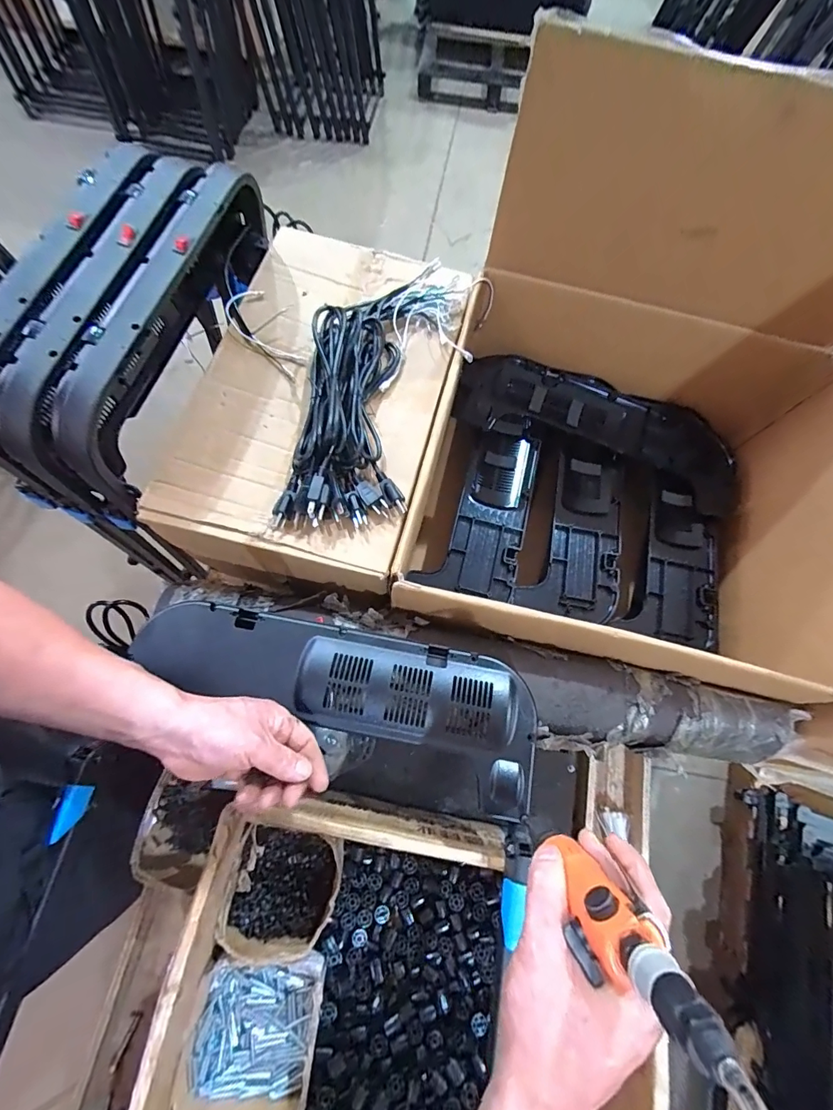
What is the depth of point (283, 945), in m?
0.546
